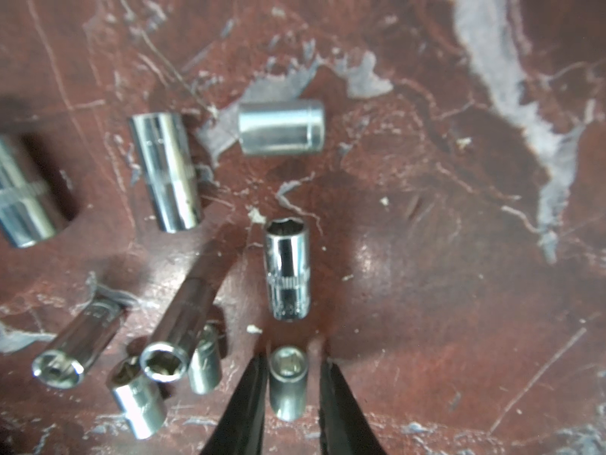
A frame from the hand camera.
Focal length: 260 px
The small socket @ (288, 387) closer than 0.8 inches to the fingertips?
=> yes
